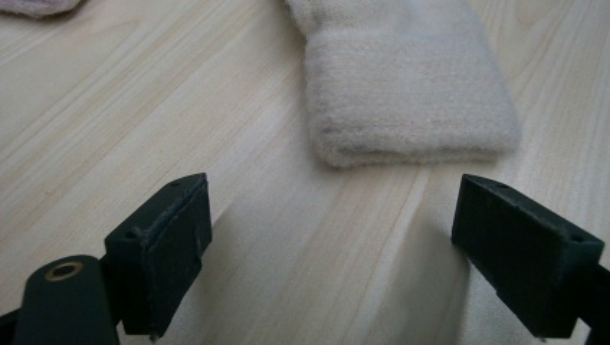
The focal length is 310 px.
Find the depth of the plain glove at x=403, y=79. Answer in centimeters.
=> Its depth is about 10.9 cm.
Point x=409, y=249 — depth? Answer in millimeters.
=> I'd estimate 102 mm.
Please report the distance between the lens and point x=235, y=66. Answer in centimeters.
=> Close to 14.0 cm.
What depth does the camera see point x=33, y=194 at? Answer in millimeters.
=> The depth is 111 mm.
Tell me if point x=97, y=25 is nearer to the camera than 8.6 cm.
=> Nope.
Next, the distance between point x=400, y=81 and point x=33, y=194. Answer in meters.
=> Just about 0.136 m.
